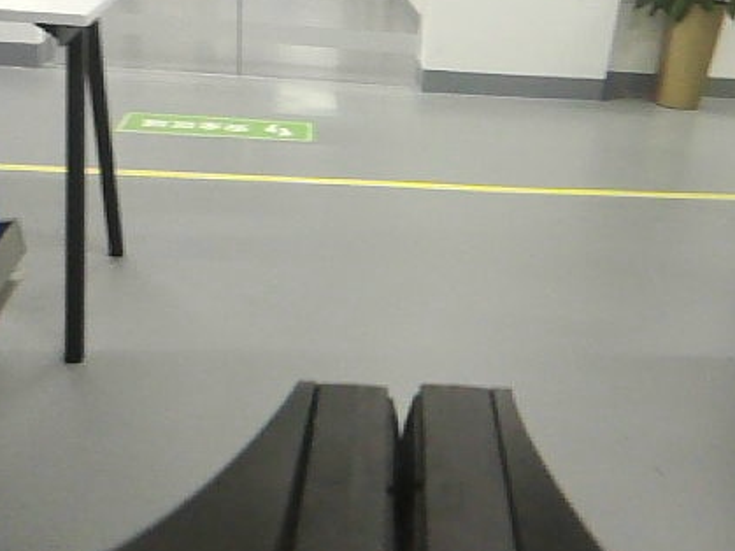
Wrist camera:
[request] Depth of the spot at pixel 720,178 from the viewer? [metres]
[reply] 3.36 m, roughly.
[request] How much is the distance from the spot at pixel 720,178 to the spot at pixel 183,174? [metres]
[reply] Looks like 2.04 m.
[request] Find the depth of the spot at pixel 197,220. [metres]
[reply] Looks like 2.62 m.
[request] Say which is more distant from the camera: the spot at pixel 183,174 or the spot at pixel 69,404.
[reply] The spot at pixel 183,174, it's more distant.
